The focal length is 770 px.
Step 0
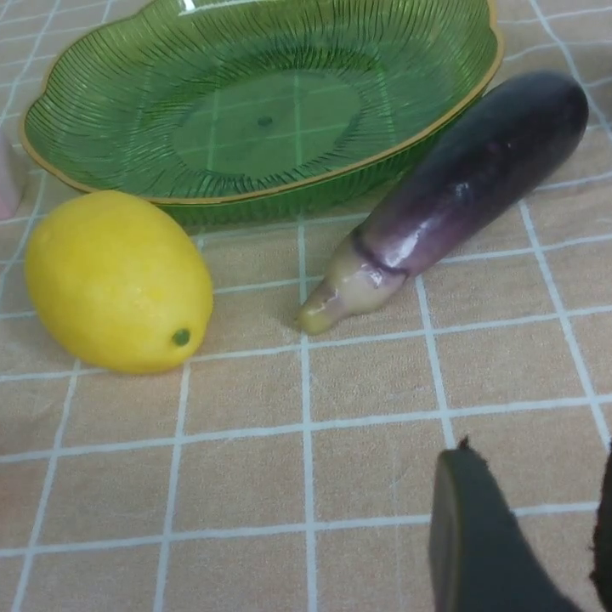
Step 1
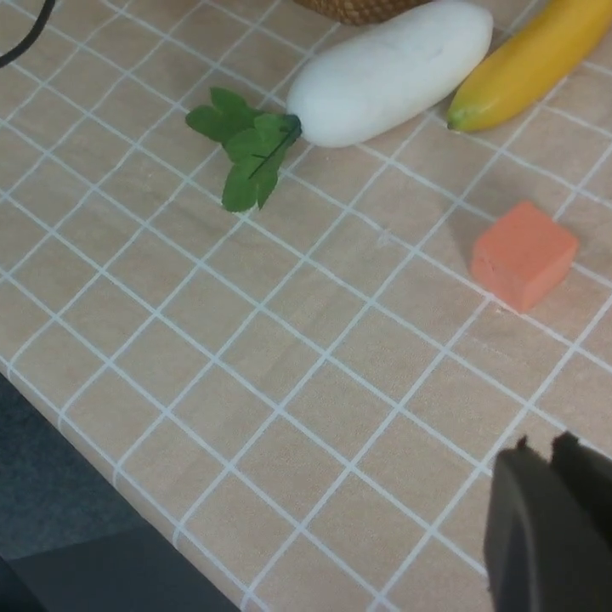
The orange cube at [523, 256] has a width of 1.8in.
